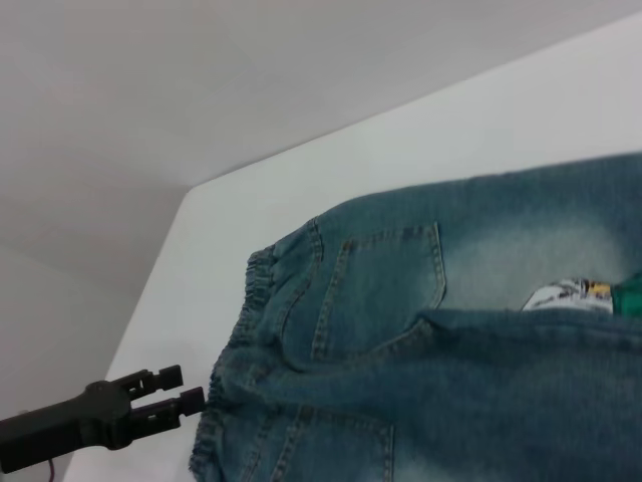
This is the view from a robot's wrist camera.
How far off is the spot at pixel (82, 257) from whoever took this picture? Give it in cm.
Around 124.9 cm.

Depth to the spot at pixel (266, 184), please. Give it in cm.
Somewhere near 76.3 cm.

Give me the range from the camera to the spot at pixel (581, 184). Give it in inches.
It's roughly 15.4 in from the lens.

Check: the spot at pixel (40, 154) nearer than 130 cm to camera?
Yes.

